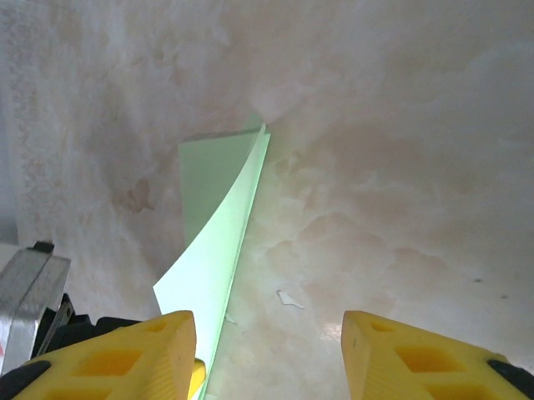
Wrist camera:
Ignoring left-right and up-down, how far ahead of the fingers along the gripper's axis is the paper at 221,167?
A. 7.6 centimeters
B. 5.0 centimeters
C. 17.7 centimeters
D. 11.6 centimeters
D. 11.6 centimeters
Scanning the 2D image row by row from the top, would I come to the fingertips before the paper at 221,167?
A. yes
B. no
B. no
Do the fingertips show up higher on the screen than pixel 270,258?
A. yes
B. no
B. no
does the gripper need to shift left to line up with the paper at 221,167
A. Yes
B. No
A. Yes
